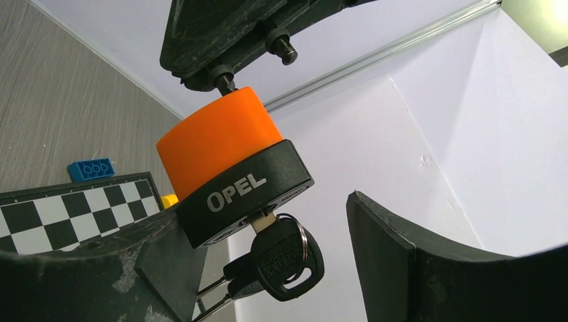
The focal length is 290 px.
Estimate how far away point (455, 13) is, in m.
0.827
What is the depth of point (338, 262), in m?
0.698
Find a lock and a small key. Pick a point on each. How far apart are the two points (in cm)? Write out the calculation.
Lock: pixel (237, 172), depth: about 9.0 cm
Small key: pixel (276, 251), depth: about 9.0 cm
Offset across the image: about 2.7 cm
Depth offset = 9.0 - 9.0 = 0.0 cm
Distance = sqrt(offset across the image^2 + depth offset^2) = sqrt(2.7^2 + 0.0^2) = 2.7 cm
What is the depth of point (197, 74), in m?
0.117
